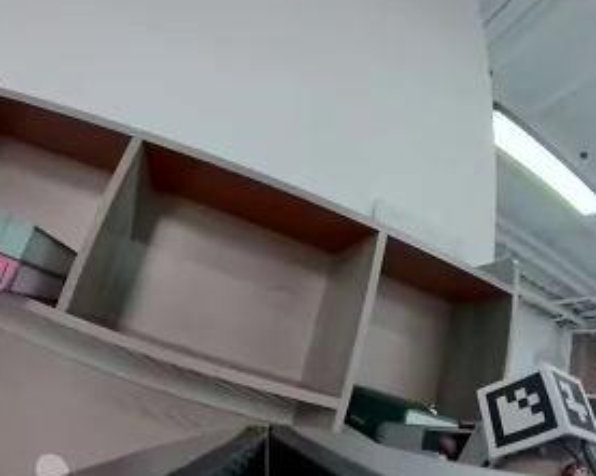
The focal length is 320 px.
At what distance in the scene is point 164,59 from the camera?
51.4 centimetres

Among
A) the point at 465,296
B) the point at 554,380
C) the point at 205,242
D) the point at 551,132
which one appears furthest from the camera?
the point at 551,132

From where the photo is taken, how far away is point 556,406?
0.193m

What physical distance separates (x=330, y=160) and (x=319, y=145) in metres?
0.032

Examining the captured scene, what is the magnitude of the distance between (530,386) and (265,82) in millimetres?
579

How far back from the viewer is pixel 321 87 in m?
0.602

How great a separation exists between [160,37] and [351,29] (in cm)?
42.0

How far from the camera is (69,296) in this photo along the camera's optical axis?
0.860 ft

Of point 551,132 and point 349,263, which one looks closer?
point 349,263

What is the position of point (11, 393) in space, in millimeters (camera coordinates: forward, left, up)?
(302, 374, -197)

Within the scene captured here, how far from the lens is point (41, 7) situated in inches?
18.48

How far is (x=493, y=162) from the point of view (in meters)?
0.721

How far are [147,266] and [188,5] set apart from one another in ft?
1.749

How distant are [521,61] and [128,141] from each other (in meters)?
2.192

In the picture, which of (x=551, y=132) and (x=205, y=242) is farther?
(x=551, y=132)

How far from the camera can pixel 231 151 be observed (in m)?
0.501

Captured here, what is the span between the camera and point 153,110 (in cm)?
48.0

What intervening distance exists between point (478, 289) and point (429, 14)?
82.3 cm

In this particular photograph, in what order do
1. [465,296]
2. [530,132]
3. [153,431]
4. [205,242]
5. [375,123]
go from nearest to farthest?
[153,431]
[205,242]
[465,296]
[375,123]
[530,132]

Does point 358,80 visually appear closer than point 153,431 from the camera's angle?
No

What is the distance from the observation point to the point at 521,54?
160.3cm

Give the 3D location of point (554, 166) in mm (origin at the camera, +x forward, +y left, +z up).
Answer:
(1651, -1482, 438)

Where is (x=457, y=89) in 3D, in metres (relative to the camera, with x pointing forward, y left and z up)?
(0.758, -0.399, 0.375)
